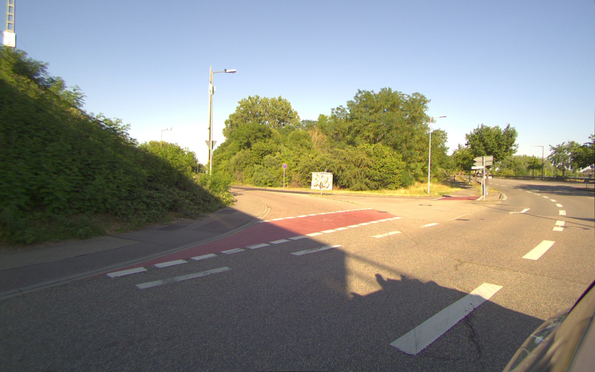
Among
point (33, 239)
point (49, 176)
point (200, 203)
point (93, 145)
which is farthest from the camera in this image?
point (200, 203)

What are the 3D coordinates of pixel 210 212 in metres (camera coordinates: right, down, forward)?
(-3.27, 1.15, 12.14)

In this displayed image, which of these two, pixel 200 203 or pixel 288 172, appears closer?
pixel 200 203

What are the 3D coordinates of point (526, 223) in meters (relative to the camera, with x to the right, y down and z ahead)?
(8.72, 1.47, 11.54)

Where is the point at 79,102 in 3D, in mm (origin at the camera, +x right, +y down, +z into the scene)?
(-9491, -3410, 13634)

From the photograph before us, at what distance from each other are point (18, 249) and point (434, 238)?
9313mm

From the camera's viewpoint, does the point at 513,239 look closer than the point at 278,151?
Yes

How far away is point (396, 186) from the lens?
3718 cm

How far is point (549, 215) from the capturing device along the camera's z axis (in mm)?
13712

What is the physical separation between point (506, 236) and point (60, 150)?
40.8 ft

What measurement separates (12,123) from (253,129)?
4290cm

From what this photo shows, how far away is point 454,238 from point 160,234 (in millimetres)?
7652

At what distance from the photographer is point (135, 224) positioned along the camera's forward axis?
844 centimetres

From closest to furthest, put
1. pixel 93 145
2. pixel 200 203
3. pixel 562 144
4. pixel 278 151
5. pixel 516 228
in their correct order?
pixel 93 145 < pixel 516 228 < pixel 200 203 < pixel 278 151 < pixel 562 144

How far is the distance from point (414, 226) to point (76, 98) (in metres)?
15.0

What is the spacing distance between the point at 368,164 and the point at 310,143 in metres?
12.1

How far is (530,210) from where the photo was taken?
16.0 meters

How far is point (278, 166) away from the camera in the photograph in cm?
4322

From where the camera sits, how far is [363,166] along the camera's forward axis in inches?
1404

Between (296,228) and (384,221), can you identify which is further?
(384,221)

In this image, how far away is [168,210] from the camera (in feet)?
35.2

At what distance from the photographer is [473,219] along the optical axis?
12487 millimetres

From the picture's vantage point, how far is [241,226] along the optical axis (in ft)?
31.7
